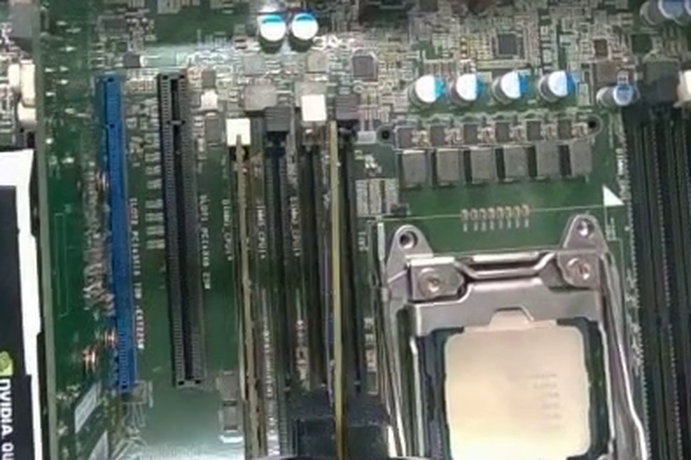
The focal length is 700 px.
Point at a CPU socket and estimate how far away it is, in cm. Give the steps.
Location: (522, 385)
Endpoints: (388, 371), (628, 359)
Apparent size = √((628 − 388)² + (371 − 359)²) = 240 px
Actual size ≈ 7.4 cm
Depth = focal length × actual size / apparent size = 700 × 7.4 / 240 = 21.6 cm
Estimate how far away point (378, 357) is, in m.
0.206
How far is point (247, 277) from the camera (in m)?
0.204
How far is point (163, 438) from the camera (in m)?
0.202
